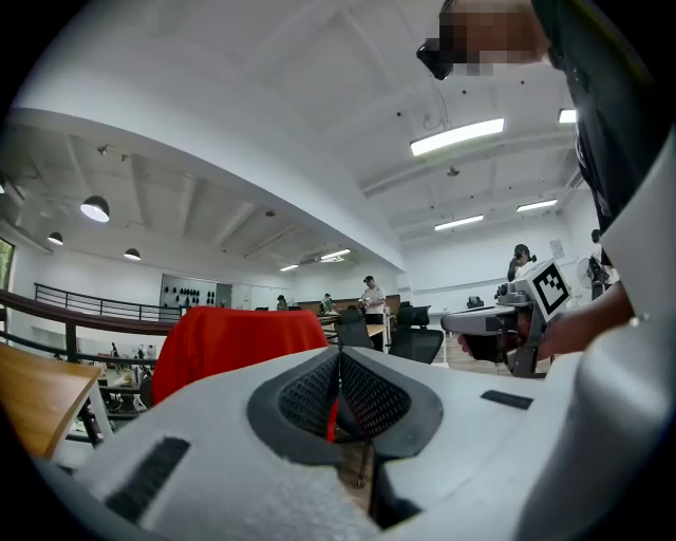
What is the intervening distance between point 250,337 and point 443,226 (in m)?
4.51

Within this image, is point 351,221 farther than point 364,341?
Yes

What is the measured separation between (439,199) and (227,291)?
855.1cm

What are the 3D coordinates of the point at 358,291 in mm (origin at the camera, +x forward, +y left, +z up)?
(6213, -836, -873)

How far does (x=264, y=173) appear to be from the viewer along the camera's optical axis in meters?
1.39

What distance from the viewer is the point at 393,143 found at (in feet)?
7.42

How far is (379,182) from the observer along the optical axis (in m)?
3.07

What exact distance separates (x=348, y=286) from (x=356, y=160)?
4736 millimetres

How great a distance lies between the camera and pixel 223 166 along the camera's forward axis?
1.02 meters

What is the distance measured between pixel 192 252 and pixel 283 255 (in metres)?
3.82

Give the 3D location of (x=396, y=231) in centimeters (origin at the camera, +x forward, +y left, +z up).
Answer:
(490.4, -191.6, 120.7)

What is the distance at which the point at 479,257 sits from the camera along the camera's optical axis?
12.685 feet

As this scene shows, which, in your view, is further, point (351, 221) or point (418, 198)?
point (418, 198)

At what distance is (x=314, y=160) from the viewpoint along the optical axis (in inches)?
83.48

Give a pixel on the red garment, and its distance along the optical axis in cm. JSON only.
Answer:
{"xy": [235, 343], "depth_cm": 22.7}

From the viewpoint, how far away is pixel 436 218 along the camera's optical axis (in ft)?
13.12

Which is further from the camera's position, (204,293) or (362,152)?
(204,293)

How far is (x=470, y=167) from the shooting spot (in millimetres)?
2361
